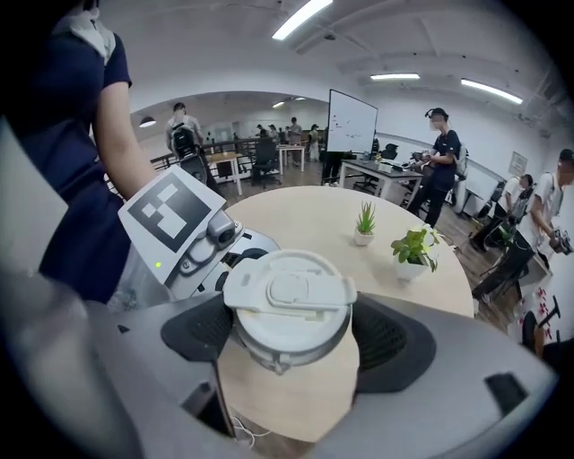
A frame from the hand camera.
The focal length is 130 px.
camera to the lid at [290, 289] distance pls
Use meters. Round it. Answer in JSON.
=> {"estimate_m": 0.07}
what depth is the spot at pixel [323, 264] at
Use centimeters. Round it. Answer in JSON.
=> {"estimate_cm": 10}
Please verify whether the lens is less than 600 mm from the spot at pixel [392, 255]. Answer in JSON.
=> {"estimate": true}
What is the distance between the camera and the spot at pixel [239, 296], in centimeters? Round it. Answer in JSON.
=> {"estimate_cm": 7}
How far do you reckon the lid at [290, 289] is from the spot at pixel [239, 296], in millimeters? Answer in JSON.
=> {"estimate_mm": 28}
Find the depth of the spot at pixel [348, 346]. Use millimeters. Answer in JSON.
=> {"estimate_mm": 185}
